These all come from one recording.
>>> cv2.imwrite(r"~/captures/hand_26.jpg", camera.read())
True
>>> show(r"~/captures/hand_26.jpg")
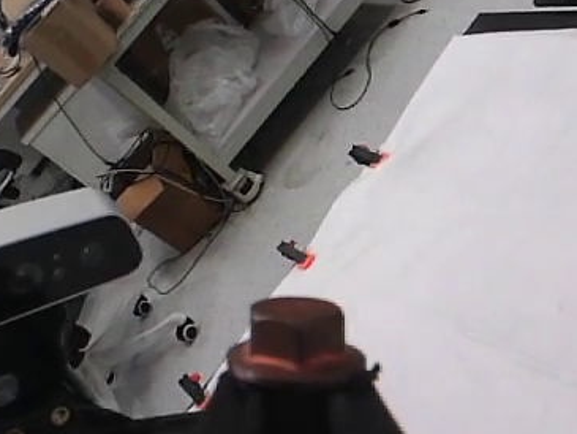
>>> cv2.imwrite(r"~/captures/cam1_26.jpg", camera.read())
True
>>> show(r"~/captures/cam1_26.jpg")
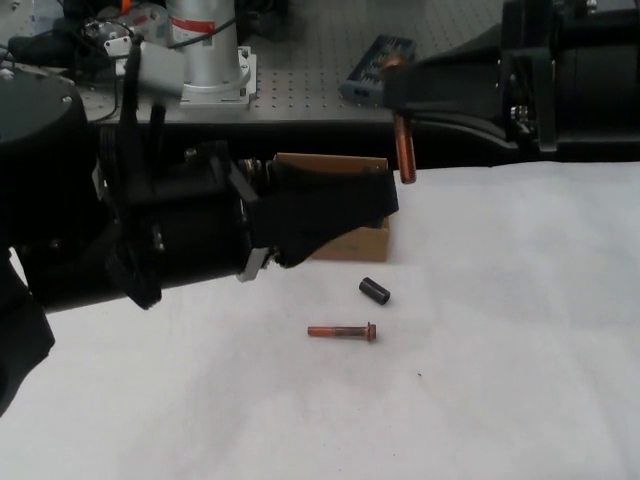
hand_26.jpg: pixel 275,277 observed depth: 2.05 m
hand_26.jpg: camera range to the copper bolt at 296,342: 0.10 m
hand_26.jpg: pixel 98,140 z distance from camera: 2.57 m
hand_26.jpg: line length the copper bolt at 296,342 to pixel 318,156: 2.16 m
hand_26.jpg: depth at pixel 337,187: 2.08 m
